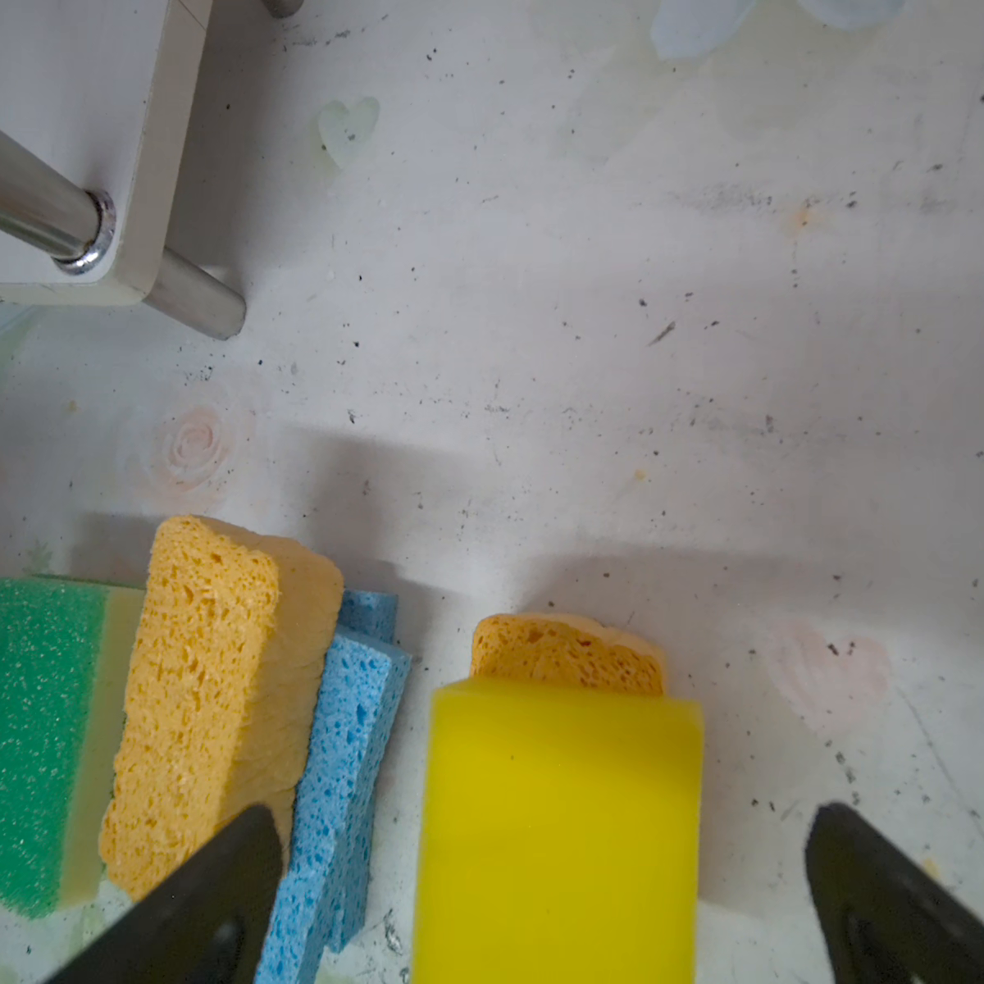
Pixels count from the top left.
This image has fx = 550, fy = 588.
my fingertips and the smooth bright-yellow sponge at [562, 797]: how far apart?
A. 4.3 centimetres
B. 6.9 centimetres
A. 4.3 centimetres
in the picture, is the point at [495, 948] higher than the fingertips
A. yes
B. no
B. no
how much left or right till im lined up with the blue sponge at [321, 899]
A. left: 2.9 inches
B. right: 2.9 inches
A. left: 2.9 inches
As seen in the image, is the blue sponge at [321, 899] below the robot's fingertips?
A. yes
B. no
A. yes
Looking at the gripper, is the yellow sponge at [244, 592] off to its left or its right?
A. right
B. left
B. left
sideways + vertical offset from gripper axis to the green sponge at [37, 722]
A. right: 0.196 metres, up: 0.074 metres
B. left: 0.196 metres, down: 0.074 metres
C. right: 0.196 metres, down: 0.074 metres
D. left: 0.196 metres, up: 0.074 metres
B. left: 0.196 metres, down: 0.074 metres
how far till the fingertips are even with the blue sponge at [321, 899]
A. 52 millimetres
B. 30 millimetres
A. 52 millimetres
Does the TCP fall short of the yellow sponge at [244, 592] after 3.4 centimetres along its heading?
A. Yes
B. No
A. Yes
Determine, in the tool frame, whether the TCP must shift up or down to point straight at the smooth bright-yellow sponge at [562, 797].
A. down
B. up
A. down
